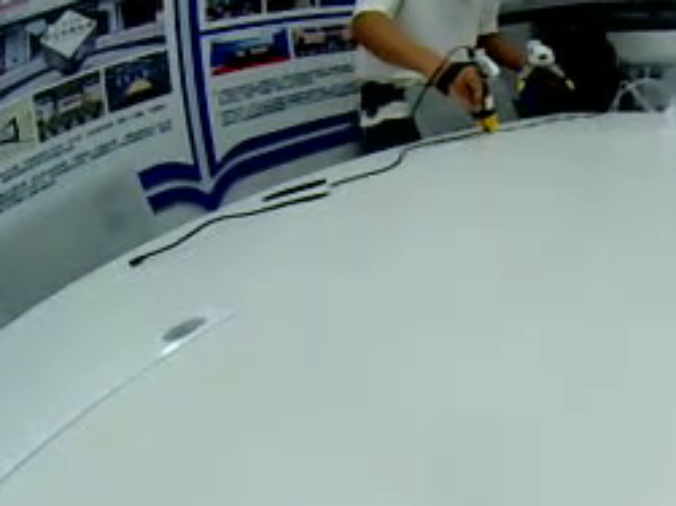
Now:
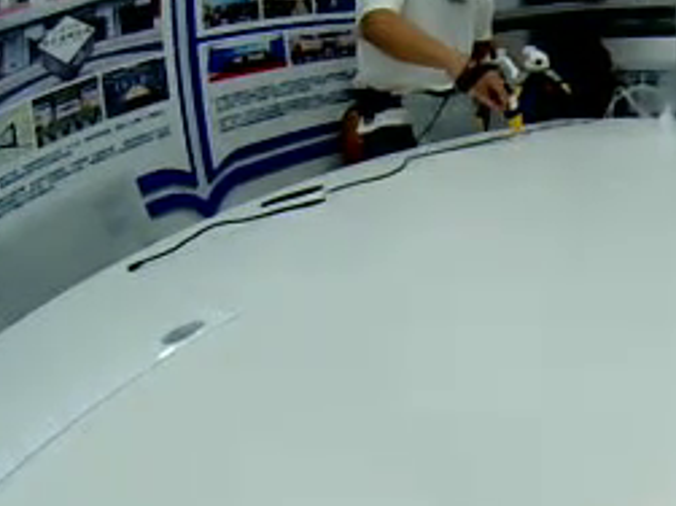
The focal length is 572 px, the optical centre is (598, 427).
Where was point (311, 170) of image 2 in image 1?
[314, 163]
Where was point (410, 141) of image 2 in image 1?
[413, 134]
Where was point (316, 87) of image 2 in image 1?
[319, 80]
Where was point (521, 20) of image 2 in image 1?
[525, 13]
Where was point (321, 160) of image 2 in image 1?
[326, 152]
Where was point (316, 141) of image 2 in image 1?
[319, 134]
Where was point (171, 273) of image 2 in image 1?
[171, 268]
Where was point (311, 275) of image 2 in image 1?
[312, 271]
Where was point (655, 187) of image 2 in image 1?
[660, 181]
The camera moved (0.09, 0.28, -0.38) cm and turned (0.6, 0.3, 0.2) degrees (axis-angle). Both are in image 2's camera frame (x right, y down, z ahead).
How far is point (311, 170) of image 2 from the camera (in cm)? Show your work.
Same point in image 1: (314, 163)
Lens distortion: too large to triangulate
Depth ≈ 211.2 cm
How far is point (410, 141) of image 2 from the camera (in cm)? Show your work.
Same point in image 1: (413, 134)
Lens distortion: too large to triangulate
Depth ≈ 135.2 cm
